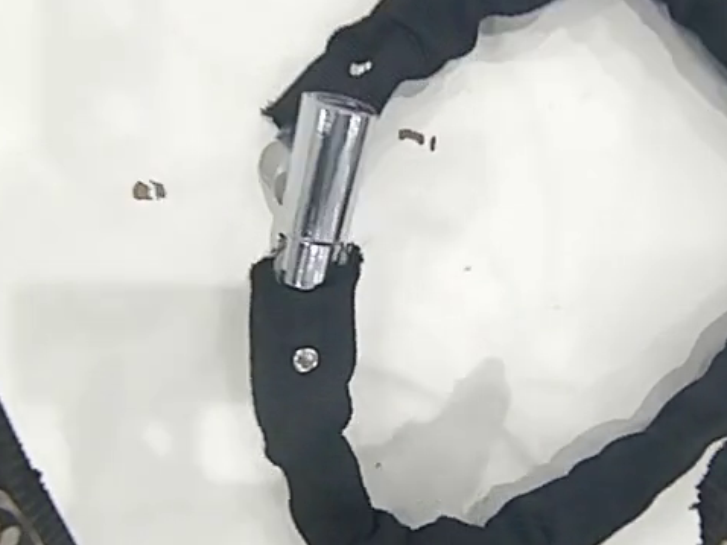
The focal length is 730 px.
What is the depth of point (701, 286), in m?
0.23
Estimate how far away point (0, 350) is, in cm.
20.1
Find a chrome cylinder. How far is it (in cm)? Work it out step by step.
Pixel: (332, 125)
Opposite edges: (300, 287), (338, 96)
Apparent size = sqrt((338 - 300)^2 + (287 - 96)^2) = 195 px
True size: about 4.8 cm
Depth = focal length * true size / apparent size = 730 * 4.8 / 195 = 18.0 cm
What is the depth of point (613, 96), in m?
0.23
